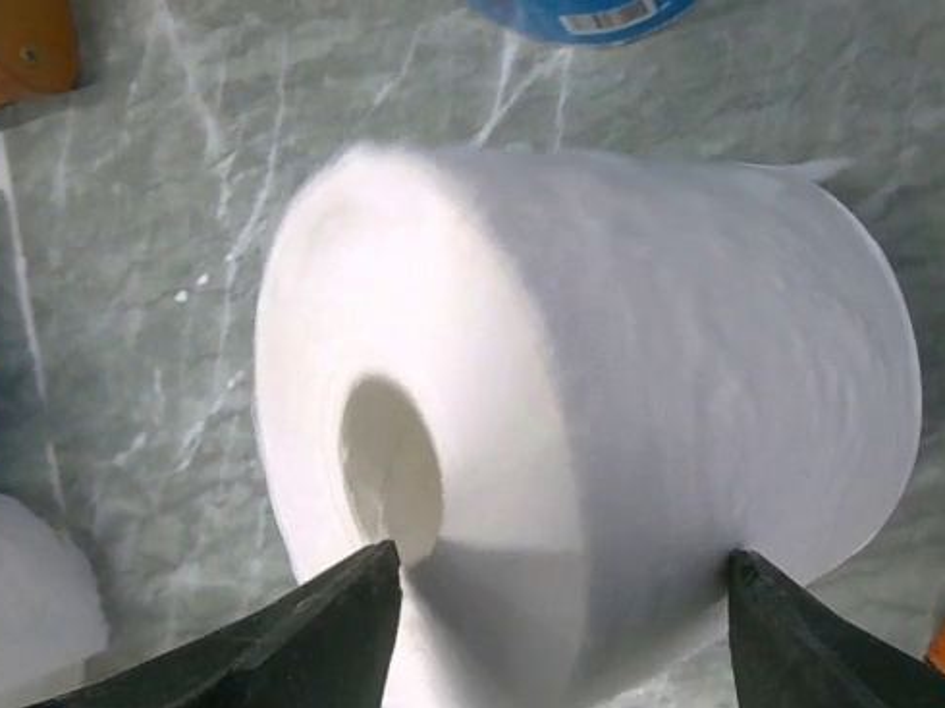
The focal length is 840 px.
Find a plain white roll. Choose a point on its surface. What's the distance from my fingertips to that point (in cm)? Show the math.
Where the fingertips would meet: at (557, 564), depth ≈ 14.9 cm
Plain white roll: at (589, 377), depth ≈ 12.1 cm
Ahead = object depth - fingertip depth = 12.1 - 14.9 = -2.8 cm
Right of the fingertips ≈ 0.6 cm
Down from the fingertips ≈ -3.0 cm
Distance = √(ahead² + right² + down²) = √((-2.8)² + 0.6² + (-3.0)²) = 4.1 cm
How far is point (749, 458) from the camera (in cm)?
14.2
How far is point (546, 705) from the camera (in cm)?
13.5
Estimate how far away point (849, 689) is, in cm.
8.3
